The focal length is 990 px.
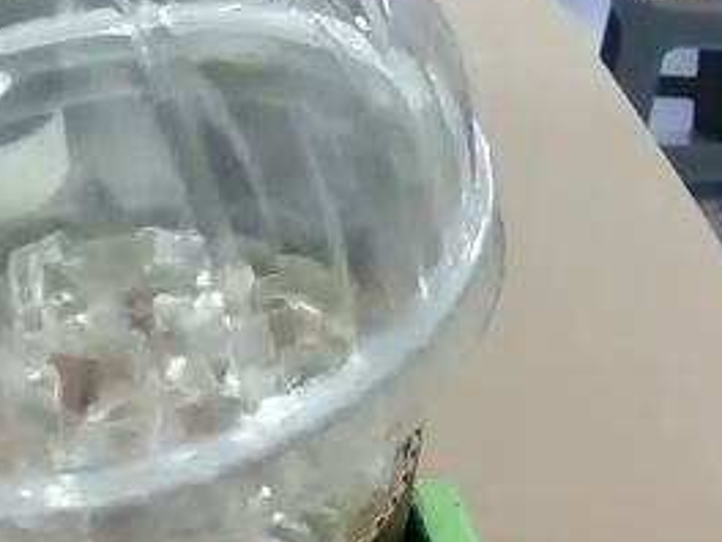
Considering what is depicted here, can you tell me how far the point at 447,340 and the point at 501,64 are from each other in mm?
390

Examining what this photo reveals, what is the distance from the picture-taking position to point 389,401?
0.08m

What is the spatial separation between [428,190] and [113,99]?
2.8 centimetres

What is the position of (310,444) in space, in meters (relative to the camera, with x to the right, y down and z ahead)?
(-0.004, 0.014, 0.079)

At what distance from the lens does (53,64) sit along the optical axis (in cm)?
7.8

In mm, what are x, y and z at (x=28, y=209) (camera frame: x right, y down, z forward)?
(-26, -5, 76)

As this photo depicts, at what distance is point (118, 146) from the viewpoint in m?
0.08

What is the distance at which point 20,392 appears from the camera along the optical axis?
0.243ft

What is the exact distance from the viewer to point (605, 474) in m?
0.26

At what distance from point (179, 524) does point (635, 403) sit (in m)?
0.23

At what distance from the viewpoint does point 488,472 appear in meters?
0.26

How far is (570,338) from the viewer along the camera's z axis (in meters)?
0.30

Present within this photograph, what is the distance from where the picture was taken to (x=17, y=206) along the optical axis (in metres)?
0.08

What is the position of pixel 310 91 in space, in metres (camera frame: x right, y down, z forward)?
(-0.004, -0.015, 0.083)

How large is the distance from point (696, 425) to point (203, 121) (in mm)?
229

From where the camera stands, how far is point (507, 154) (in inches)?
15.42
